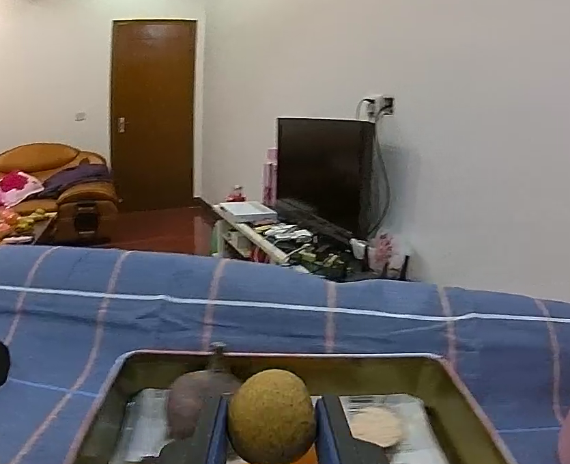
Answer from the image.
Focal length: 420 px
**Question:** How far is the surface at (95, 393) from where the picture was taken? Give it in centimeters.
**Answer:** 25.5 cm

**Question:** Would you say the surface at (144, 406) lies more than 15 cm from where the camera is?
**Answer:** yes

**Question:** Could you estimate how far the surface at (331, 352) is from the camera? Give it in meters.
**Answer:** 0.283 m

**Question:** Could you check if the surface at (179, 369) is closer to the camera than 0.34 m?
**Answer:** yes

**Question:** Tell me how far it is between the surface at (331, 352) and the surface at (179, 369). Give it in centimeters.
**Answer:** 10.6 cm

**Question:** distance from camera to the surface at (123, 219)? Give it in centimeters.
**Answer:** 397.8 cm

